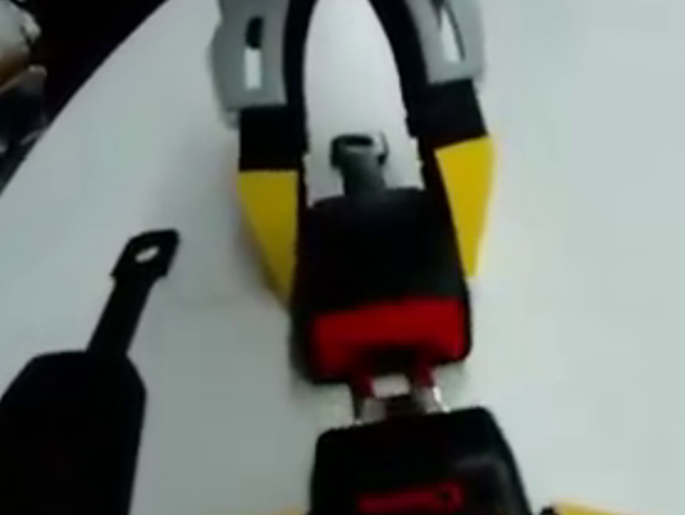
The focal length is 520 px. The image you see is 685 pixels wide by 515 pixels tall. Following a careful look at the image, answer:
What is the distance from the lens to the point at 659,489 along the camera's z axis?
0.111 metres

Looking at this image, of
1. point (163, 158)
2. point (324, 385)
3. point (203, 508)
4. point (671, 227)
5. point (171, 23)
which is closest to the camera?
point (203, 508)

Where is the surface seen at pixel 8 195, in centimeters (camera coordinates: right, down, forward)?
(-23.0, -4.5, 30.2)

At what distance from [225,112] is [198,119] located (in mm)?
173

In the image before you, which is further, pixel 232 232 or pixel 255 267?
pixel 232 232

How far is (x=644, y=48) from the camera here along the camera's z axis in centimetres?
36.3

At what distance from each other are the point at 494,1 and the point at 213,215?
41.9 centimetres

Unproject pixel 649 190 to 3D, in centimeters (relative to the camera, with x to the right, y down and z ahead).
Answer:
(14.1, -3.3, 21.1)

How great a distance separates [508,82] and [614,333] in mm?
213

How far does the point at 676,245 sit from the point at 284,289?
15.6 centimetres

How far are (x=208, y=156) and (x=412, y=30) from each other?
0.156 meters

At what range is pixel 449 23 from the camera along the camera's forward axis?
0.545ft

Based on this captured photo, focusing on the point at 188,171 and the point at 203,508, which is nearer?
the point at 203,508

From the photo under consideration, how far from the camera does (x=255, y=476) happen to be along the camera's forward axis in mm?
136

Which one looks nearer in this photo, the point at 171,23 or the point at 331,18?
the point at 331,18

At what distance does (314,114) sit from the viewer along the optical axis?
0.304 meters

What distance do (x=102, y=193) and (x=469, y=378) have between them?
0.746 ft

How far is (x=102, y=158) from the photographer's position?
0.310 metres

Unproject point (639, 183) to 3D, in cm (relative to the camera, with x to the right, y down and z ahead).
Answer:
(13.9, -3.7, 21.5)

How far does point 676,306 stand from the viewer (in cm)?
15.7

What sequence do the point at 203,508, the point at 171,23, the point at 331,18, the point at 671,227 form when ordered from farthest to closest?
the point at 171,23, the point at 331,18, the point at 671,227, the point at 203,508

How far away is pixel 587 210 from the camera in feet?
0.669

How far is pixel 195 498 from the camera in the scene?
133mm
